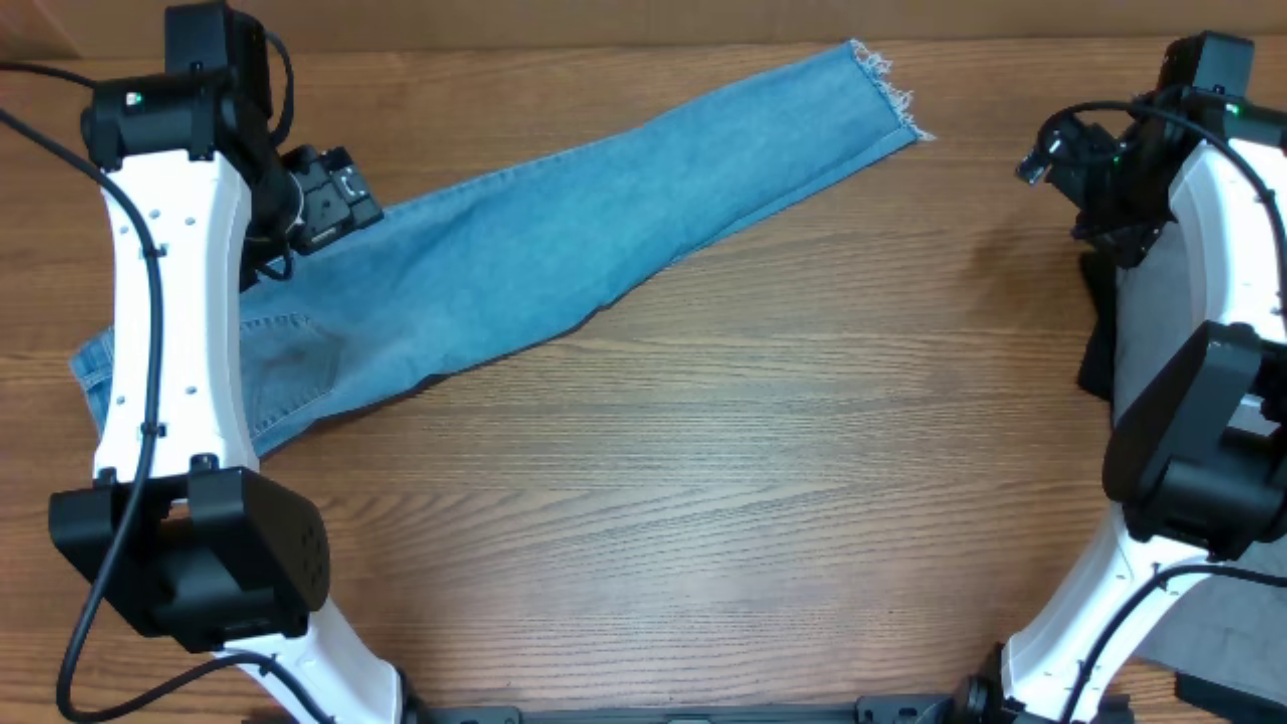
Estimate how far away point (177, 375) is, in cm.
45.0
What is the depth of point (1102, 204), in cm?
77.9
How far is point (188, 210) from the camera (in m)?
0.479
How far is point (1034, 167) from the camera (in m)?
0.822
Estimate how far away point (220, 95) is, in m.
0.505
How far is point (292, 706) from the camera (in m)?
0.594
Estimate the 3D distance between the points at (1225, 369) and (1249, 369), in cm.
1.2
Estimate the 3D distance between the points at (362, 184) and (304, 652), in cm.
35.1
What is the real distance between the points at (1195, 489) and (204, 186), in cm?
57.3
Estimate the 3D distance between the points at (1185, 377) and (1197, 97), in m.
0.242
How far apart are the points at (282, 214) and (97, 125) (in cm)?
14.8
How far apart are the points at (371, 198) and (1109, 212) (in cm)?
61.1
